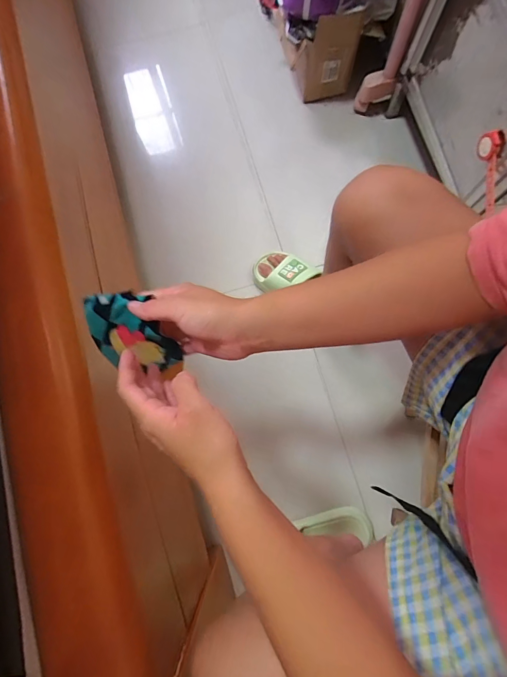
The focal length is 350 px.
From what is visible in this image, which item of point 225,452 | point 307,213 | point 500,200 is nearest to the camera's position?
point 225,452

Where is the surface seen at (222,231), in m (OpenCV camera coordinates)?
(-0.104, -0.358, 1.191)

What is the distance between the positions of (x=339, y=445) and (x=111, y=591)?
557 millimetres

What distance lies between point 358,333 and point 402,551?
276 mm

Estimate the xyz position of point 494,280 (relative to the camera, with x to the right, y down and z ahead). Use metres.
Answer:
(0.189, -0.045, 0.277)

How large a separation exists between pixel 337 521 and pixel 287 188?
0.97 meters

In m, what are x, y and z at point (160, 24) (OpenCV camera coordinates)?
(-0.343, -1.163, 1.315)

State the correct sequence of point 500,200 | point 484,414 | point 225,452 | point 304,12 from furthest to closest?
point 304,12, point 500,200, point 484,414, point 225,452

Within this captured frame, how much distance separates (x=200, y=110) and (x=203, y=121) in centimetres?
4.0

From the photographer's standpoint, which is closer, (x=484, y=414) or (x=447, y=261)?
(x=447, y=261)

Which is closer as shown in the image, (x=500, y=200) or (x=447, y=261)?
(x=447, y=261)

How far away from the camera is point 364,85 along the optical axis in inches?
35.74

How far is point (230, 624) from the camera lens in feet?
1.21

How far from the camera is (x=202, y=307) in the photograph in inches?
11.79

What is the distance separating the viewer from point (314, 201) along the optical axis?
3.857 ft

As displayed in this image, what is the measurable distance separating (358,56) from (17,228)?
904 millimetres

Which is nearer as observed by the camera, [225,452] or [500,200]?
[225,452]

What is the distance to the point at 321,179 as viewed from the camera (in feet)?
3.73

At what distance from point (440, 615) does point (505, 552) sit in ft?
0.42

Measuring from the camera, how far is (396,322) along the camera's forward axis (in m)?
0.31

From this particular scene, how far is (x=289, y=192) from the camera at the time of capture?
3.824 feet

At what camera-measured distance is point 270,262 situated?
0.85 m

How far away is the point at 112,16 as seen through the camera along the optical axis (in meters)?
1.34
